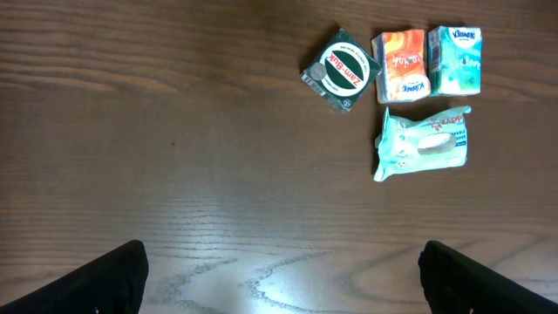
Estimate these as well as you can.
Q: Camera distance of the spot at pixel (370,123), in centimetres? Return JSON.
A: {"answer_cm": 33.1}
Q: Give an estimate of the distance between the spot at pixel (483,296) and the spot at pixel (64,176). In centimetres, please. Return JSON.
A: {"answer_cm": 34.6}
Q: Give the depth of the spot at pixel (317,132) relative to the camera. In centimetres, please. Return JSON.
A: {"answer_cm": 32.2}
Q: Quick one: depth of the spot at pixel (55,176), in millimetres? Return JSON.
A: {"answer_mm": 283}
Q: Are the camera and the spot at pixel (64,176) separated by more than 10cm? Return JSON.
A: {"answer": true}
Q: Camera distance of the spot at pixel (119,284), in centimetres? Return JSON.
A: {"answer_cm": 8.3}
